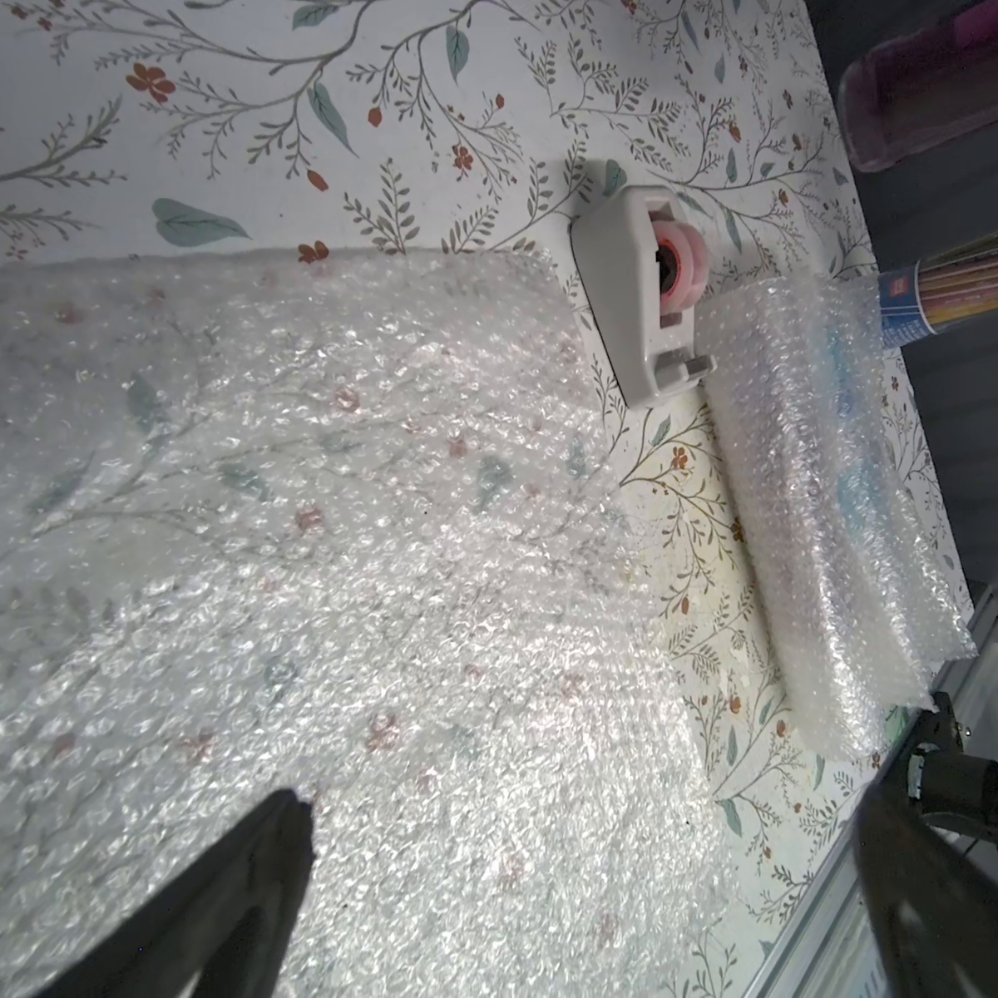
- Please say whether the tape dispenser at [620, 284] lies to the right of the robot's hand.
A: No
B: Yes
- B: Yes
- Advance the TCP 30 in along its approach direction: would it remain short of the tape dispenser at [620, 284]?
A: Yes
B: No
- B: No
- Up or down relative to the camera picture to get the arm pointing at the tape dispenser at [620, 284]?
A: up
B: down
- A: up
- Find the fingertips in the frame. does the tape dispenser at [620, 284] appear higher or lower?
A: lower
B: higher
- B: higher
